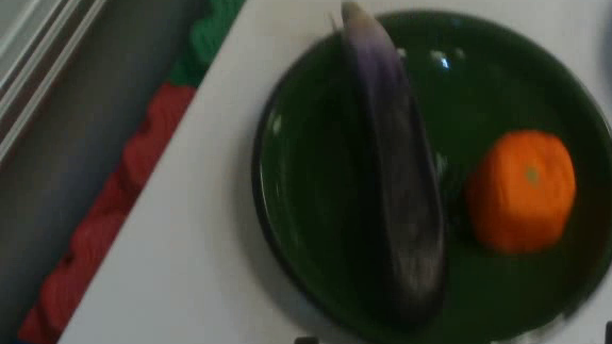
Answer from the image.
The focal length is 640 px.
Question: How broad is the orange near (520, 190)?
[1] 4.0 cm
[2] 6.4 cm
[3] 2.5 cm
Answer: [2] 6.4 cm

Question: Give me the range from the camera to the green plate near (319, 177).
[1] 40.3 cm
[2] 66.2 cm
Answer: [1] 40.3 cm

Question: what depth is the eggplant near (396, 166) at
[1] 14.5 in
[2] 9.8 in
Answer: [1] 14.5 in

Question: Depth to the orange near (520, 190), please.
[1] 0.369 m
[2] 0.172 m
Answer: [1] 0.369 m

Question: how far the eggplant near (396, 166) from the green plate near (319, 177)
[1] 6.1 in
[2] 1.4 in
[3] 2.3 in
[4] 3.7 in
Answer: [3] 2.3 in

